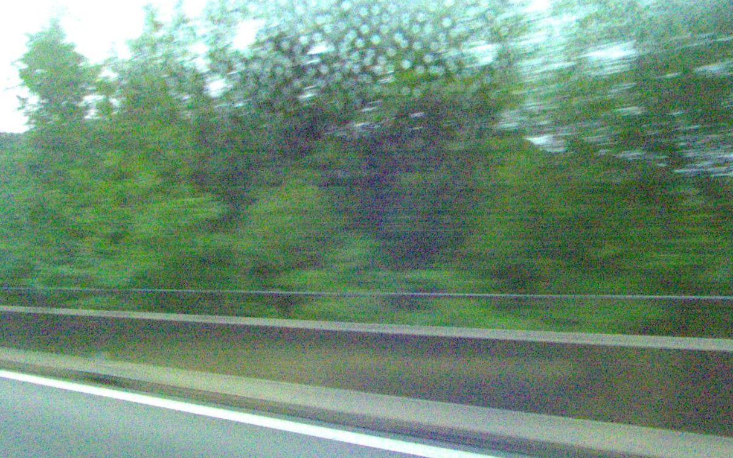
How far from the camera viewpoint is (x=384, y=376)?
21.6 feet

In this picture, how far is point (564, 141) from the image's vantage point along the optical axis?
14.2 meters

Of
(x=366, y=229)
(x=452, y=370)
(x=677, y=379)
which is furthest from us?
(x=366, y=229)

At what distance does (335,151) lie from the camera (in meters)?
24.3

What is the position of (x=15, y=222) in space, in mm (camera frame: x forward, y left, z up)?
(33600, 19114, 312)

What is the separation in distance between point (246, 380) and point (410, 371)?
2503 millimetres

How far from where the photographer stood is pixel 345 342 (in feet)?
22.9

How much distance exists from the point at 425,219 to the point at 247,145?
13130mm

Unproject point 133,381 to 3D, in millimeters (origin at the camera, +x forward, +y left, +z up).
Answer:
(8196, 3178, -2008)

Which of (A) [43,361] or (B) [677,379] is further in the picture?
(A) [43,361]

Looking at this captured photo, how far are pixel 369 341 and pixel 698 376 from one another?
3.39 m

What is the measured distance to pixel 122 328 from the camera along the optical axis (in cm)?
955

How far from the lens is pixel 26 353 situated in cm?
1074

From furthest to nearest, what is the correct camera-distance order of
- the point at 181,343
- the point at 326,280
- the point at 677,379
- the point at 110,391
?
the point at 326,280, the point at 181,343, the point at 110,391, the point at 677,379

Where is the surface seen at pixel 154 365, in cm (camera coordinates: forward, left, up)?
(907, 320, -199)

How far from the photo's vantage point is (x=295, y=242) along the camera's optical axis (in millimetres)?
20770

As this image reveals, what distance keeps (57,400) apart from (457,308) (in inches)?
267

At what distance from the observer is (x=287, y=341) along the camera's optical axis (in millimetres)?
7500

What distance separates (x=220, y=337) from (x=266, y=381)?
1.00 metres

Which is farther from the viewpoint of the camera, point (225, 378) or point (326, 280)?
point (326, 280)

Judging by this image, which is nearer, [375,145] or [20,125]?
[375,145]

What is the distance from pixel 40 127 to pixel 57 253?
1255 centimetres

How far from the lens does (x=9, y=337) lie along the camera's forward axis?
465 inches
